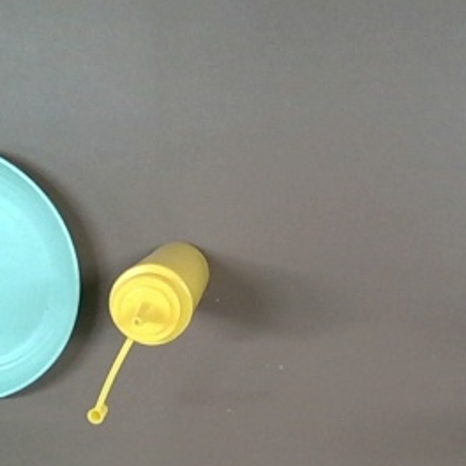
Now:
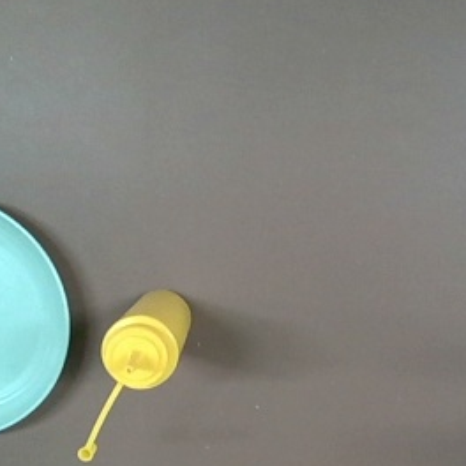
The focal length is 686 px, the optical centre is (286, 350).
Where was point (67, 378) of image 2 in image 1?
[80, 338]
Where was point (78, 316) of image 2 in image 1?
[89, 272]
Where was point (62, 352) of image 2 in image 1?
[73, 309]
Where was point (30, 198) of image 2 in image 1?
[35, 145]
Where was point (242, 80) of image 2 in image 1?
[259, 8]
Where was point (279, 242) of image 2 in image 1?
[302, 188]
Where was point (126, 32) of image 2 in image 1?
out of view
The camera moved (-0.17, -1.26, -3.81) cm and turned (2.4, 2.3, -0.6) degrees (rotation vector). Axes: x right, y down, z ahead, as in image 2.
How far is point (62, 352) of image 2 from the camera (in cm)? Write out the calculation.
In image 1: (73, 309)
Lens distortion: small
Corrected for the turn = (73, 309) rotated by (-2.4, -2.3, 0.6) degrees = (43, 335)
Shift in x = 43 − 62 = -19 px
Pixels from centre = 43 − 286 = -243 px
Depth = (focal length × move right − pixels from centre × move ahead) ÷ shift = (686 × (-0.17) − (-243) × (-3.81)) ÷ (-19) = (-116.62 − 925.83) ÷ (-19) = -1042.45 ÷ (-19) = 54.9 cm
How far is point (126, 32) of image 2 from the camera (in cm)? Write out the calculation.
In image 1: out of view, so can't triangulate
Depth ≈ 51.3 cm
